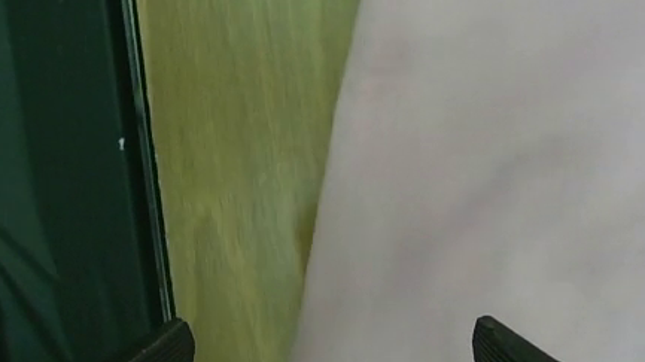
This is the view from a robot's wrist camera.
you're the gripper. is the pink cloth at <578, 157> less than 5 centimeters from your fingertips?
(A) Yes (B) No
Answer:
B
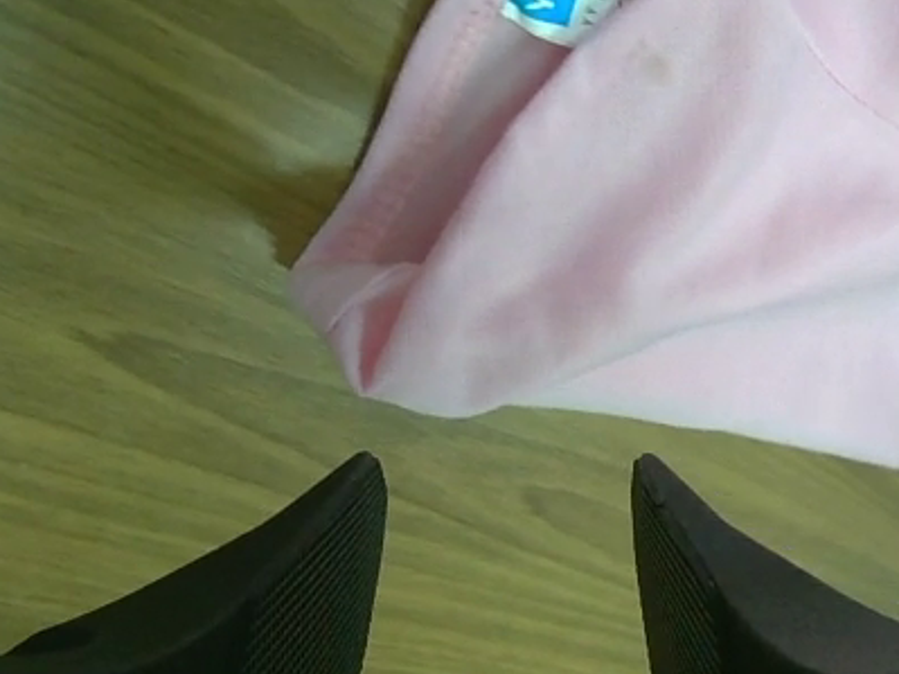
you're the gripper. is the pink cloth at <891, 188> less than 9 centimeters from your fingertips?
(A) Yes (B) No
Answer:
B
